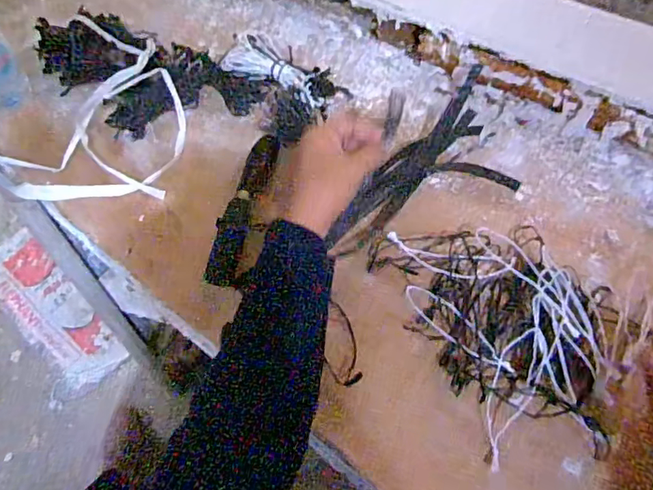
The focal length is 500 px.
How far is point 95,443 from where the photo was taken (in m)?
1.154

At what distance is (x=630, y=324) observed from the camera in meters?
0.449

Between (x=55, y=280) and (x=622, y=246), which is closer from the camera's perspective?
(x=622, y=246)

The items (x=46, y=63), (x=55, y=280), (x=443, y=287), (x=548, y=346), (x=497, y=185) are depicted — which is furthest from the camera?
(x=55, y=280)

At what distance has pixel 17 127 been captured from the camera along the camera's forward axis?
630mm

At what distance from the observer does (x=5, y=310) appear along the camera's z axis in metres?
1.285

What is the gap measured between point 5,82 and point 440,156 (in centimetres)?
53.8

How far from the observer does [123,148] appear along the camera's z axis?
1.905ft

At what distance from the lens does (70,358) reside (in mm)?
1235

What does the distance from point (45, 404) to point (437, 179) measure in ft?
3.636

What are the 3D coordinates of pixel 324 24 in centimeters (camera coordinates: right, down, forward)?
(-0.4, -30.9, 70.7)

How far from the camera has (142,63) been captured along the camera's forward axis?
1.942 ft

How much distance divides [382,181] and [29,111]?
47.1cm

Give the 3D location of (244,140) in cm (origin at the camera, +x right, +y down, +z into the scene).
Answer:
(-10.1, -12.8, 61.4)

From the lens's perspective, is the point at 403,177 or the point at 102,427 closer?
the point at 403,177

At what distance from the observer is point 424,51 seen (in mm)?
637

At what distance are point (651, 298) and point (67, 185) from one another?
0.583 m

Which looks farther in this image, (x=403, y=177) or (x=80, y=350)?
(x=80, y=350)

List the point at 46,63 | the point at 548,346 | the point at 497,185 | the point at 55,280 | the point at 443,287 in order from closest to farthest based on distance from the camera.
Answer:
the point at 548,346, the point at 443,287, the point at 497,185, the point at 46,63, the point at 55,280

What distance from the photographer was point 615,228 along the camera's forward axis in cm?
52.0

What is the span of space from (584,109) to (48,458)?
1248mm

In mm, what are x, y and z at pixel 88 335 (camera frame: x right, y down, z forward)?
(-613, 232, 1257)

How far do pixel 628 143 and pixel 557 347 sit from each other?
0.911 ft
